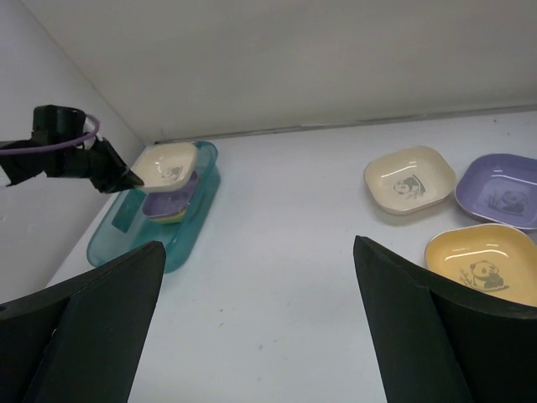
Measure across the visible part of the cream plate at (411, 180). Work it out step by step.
Real span ≈ 14.2 cm
Edges: (372, 193), (448, 165)
Span in pixels = √((448 − 372)² + (193 − 165)²) = 81 px
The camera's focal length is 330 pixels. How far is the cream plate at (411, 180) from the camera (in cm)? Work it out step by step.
Distance = focal length × real span / span in pixels = 330 × 14.2 / 81 = 57.9 cm
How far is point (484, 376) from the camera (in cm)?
6.1
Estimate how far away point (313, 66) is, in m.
0.74
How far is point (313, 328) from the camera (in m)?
0.52
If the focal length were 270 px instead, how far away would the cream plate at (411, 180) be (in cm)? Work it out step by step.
Distance = focal length × real span / span in pixels = 270 × 14.2 / 81 = 47.3 cm
